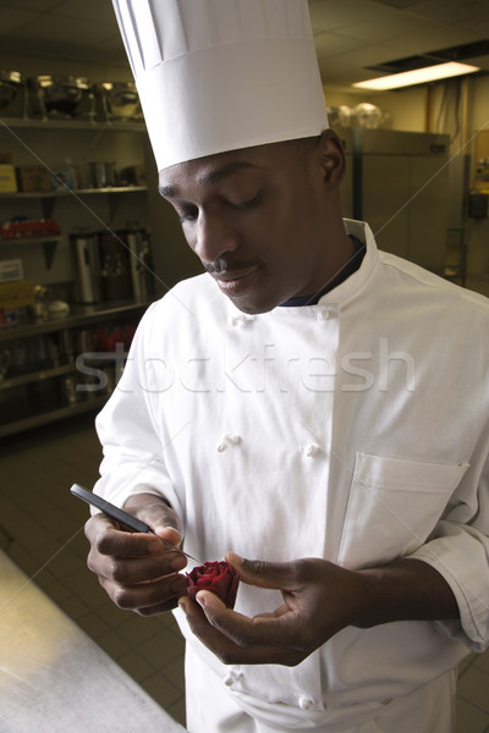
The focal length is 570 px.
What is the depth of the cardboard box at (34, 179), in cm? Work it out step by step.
Edge pixels: (17, 179), (51, 179)
Actual size ≈ 23.2 cm
Size in pixels = 51 - 17 = 34 px
Depth = focal length * actual size / size in pixels = 570 * 23.2 / 34 = 388.9 cm
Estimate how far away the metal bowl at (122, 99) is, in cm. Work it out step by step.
Edge pixels: (97, 102), (140, 102)
Actual size ≈ 30.8 cm
Size in pixels = 140 - 97 = 43 px
Depth = focal length * actual size / size in pixels = 570 * 30.8 / 43 = 408.3 cm
